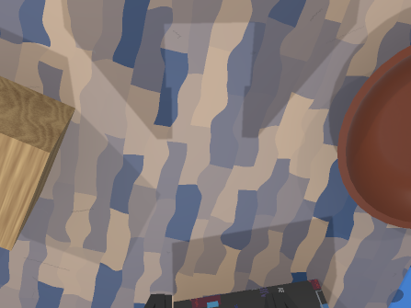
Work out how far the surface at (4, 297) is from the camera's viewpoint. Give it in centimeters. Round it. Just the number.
21

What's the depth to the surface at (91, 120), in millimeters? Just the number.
178

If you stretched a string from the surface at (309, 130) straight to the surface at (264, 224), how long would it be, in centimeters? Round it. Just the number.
5

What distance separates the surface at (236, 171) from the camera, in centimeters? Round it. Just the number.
19

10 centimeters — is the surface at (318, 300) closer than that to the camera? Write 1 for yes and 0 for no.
0

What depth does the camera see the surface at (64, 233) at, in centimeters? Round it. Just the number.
20

